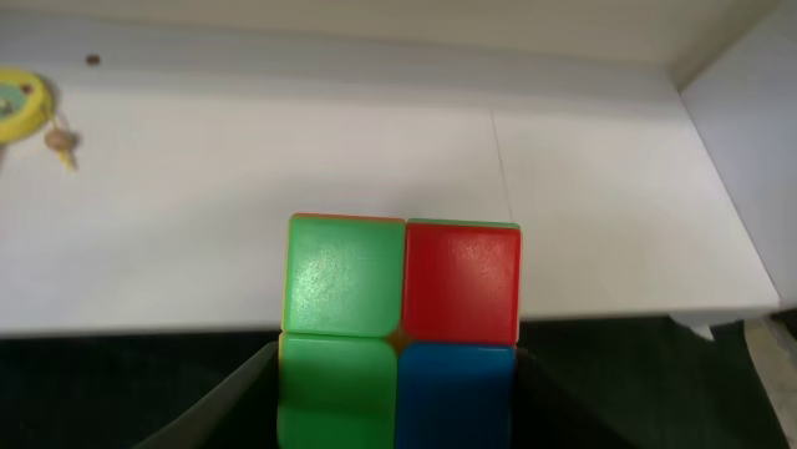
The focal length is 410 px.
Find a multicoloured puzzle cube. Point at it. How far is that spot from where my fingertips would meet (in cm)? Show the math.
Where the fingertips would meet: pixel (397, 354), depth ≈ 9.9 cm
Multicoloured puzzle cube: pixel (396, 281), depth ≈ 8.4 cm
Ahead = object depth - fingertip depth = 8.4 - 9.9 = -1.5 cm
Right of the fingertips ≈ 0.0 cm
Down from the fingertips ≈ -2.0 cm
Total distance = √(ahead² + right² + down²) = √((-1.5)² + 0.0² + (-2.0)²) = 2.5 cm
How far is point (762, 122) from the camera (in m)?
0.266
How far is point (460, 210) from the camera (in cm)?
24.4
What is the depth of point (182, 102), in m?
0.246
